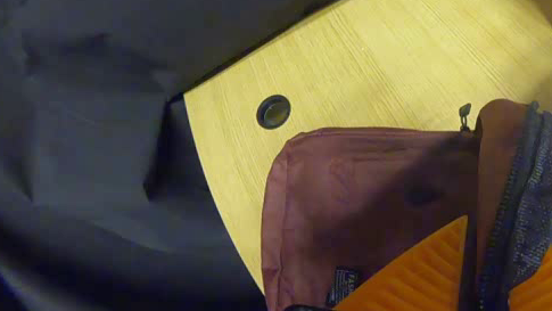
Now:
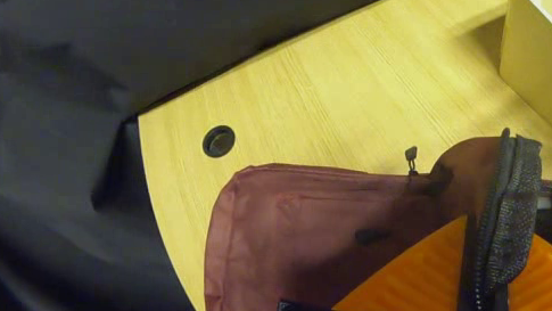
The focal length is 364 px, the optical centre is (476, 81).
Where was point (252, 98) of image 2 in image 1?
[303, 63]
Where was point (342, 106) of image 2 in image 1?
[399, 66]
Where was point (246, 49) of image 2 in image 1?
[294, 15]
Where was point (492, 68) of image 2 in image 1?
[546, 22]
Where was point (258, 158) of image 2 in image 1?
[315, 123]
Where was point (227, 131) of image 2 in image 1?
[280, 100]
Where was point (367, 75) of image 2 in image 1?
[421, 34]
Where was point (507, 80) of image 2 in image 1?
out of view
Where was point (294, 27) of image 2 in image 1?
out of view
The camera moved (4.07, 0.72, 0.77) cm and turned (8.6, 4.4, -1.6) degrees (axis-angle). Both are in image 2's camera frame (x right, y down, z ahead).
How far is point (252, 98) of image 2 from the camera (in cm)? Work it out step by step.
Match in image 1: (303, 63)
Lens distortion: too large to triangulate
Depth by eye ≈ 47.9 cm
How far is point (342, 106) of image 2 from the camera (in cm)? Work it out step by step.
Match in image 1: (399, 66)
Lens distortion: too large to triangulate
Depth by eye ≈ 48.8 cm
